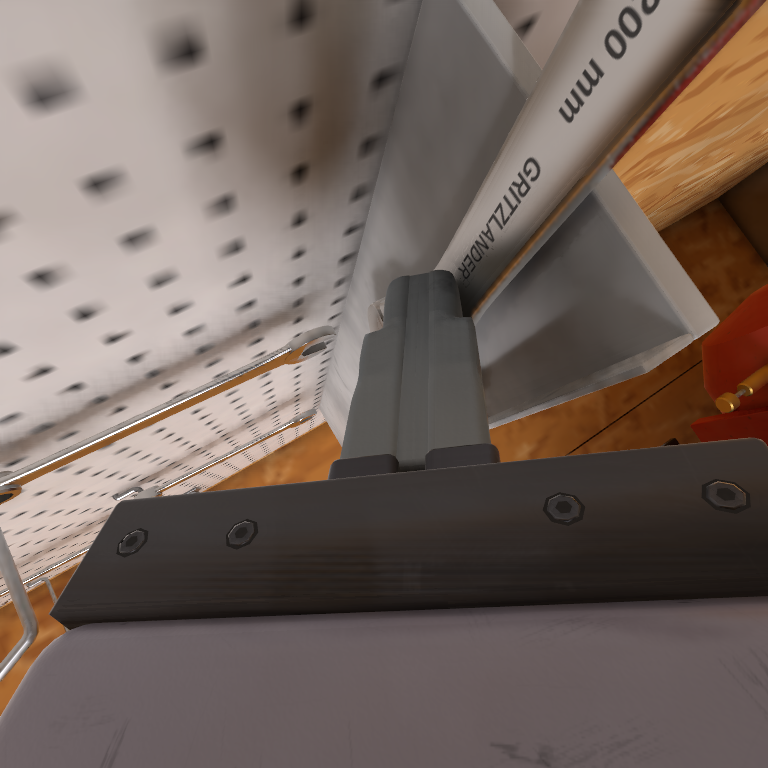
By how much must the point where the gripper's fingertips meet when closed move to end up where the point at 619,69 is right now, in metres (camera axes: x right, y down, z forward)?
(0.022, -0.026, -0.078)

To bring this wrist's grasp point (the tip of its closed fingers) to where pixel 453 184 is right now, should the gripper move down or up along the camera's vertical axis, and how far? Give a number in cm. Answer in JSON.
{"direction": "up", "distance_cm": 3.5}

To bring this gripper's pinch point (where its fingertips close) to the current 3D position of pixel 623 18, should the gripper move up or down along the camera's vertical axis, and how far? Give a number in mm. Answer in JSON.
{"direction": "up", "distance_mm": 31}

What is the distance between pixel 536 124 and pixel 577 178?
1.3 centimetres

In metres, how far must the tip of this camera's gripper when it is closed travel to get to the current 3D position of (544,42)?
0.097

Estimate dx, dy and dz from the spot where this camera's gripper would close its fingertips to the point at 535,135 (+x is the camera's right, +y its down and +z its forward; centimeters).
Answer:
(1.5, -2.6, -5.8)

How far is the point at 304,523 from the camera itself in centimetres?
6.7

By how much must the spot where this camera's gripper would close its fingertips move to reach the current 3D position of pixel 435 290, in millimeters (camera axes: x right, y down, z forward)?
(0, -3, -21)

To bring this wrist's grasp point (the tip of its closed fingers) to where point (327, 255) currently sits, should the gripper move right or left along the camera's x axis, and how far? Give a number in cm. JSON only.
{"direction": "left", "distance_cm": 3.9}

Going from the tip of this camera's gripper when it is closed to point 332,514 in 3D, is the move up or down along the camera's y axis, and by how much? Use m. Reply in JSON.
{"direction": "down", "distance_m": 0.040}

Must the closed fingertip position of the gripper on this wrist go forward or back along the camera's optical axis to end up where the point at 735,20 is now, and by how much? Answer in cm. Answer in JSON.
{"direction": "back", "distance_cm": 9.0}

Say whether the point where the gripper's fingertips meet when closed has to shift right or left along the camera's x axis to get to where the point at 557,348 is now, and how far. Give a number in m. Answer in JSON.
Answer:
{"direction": "right", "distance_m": 0.034}

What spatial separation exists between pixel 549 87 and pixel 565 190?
0.71 inches

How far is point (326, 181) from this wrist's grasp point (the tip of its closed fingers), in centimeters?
5.6

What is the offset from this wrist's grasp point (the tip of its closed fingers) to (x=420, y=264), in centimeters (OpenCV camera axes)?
(0.0, -2.2, 2.8)

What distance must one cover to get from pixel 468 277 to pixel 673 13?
75 millimetres

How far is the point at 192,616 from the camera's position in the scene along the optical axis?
2.43 inches

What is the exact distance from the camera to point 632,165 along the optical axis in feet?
1.571

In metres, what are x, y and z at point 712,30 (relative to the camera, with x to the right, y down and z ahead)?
(0.042, -0.046, 0.062)

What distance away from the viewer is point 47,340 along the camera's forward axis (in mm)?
154
